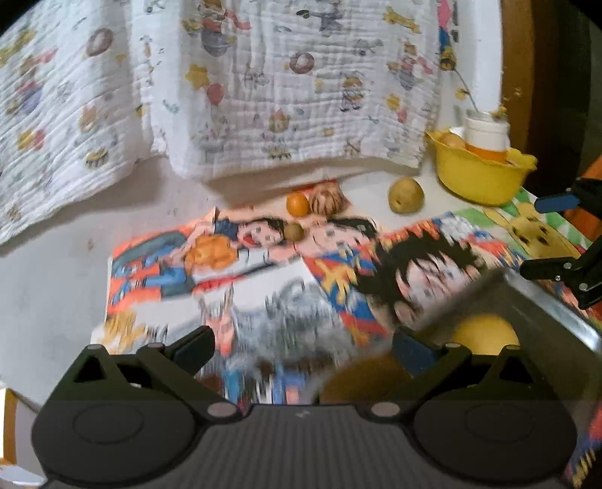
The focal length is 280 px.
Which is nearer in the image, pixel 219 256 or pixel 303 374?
pixel 303 374

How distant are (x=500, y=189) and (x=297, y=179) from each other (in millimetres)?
346

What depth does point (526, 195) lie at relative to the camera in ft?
1.411

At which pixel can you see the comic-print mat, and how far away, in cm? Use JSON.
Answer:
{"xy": [263, 263], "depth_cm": 32.8}

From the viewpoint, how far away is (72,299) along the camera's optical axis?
0.359 metres

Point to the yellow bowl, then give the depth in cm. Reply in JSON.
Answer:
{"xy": [478, 177], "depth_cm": 37.7}

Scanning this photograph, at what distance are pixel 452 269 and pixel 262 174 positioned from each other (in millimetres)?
282

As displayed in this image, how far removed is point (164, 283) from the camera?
297mm

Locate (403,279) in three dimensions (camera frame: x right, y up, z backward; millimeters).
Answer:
(110, -21, -295)

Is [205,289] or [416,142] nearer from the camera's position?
[205,289]

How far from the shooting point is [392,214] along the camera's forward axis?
0.408 meters

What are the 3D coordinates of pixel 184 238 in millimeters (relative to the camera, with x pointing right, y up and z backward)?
(-169, 31, -369)

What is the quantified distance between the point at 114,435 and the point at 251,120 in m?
0.348

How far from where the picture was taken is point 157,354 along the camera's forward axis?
0.288 feet

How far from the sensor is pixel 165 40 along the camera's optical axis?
19.3 cm

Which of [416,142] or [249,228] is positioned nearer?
[249,228]

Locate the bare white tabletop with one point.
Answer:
(49, 282)

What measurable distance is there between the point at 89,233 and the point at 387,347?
16.61 inches

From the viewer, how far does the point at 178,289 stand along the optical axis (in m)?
0.292

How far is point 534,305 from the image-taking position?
0.237 m

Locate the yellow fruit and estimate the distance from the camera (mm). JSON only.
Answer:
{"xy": [485, 335], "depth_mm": 170}
